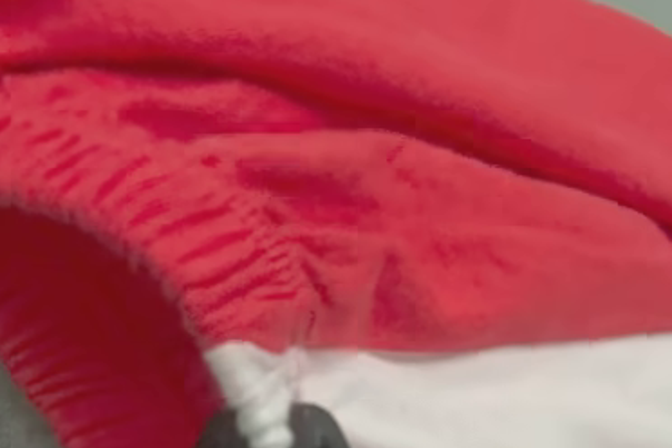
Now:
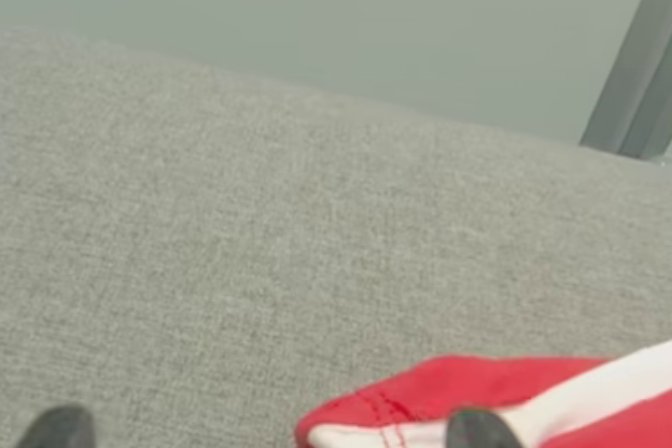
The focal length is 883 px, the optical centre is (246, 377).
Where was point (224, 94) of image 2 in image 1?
out of view
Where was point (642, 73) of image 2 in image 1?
out of view
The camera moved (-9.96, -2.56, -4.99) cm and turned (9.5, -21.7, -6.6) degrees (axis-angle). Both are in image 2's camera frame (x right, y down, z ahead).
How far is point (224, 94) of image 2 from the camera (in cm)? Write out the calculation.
Same point in image 1: out of view, so can't triangulate
Depth ≈ 33.3 cm
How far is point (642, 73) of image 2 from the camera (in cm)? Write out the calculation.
Same point in image 1: out of view, so can't triangulate
Depth ≈ 64.0 cm
